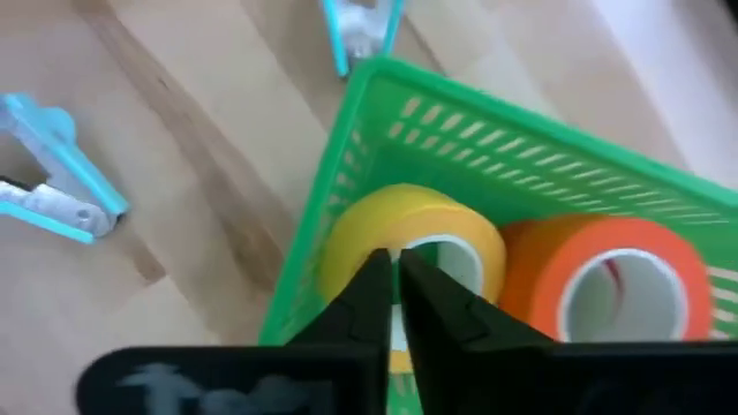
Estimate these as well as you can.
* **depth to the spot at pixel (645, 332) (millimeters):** 134
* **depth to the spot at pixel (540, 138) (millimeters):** 114
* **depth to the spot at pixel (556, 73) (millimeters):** 168
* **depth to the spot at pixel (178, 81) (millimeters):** 154
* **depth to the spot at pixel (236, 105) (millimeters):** 156
